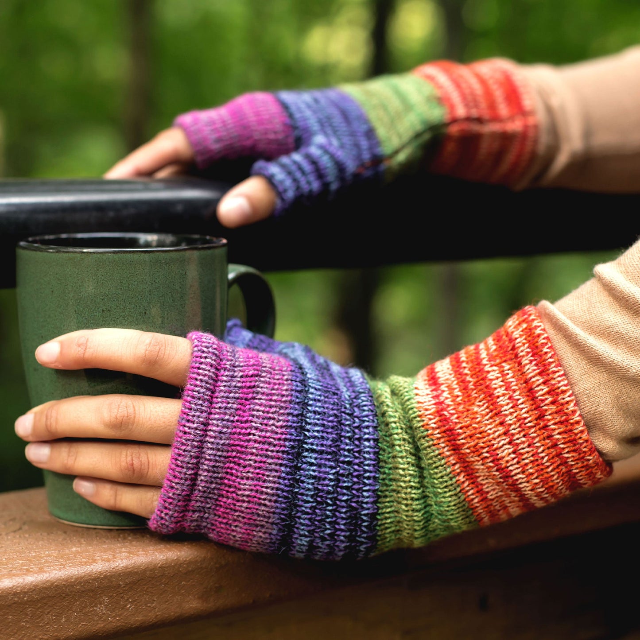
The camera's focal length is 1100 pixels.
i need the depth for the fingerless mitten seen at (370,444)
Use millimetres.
About 471 millimetres.
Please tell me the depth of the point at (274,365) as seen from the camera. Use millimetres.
About 475 millimetres.
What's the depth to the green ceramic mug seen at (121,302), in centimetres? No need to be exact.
About 46 centimetres.
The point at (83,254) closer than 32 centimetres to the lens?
No.
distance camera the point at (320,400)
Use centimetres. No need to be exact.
About 47 centimetres.
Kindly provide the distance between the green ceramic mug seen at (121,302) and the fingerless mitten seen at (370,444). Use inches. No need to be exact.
About 5 inches.
